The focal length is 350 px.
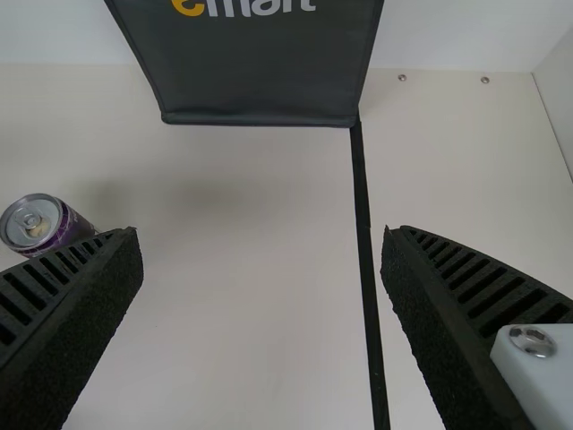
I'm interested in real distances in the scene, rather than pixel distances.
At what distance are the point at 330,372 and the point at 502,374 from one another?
14.38 inches

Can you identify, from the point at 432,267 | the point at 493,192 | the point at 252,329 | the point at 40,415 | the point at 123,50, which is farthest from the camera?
the point at 123,50

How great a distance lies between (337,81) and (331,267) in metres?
0.245

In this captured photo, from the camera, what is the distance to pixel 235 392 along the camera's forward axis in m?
0.385

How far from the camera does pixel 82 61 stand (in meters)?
0.583

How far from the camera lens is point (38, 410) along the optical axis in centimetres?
6.5

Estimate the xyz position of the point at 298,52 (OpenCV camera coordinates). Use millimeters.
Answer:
(14, -195, 421)

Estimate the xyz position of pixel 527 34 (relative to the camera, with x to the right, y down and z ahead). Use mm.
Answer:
(365, -273, 528)

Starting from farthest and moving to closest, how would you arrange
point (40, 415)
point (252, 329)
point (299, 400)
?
point (252, 329)
point (299, 400)
point (40, 415)

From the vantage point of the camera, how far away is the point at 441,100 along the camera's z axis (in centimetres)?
56.2

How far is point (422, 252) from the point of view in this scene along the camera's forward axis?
97mm

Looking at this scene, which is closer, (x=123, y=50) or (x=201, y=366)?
(x=201, y=366)

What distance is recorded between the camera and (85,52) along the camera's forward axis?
567mm

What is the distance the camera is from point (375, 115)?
1.801 ft

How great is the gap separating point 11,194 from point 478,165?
2.185ft

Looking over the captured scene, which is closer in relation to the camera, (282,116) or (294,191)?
(294,191)

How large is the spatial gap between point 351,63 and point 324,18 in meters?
0.076

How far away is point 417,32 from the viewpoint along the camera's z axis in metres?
0.528

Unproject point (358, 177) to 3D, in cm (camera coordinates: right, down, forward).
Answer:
(10.1, -5.2, 50.1)

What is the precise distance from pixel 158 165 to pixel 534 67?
0.626 m

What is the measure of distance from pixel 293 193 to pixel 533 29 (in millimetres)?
437

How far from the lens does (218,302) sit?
42.6 centimetres

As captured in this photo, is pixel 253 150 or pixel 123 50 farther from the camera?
pixel 123 50
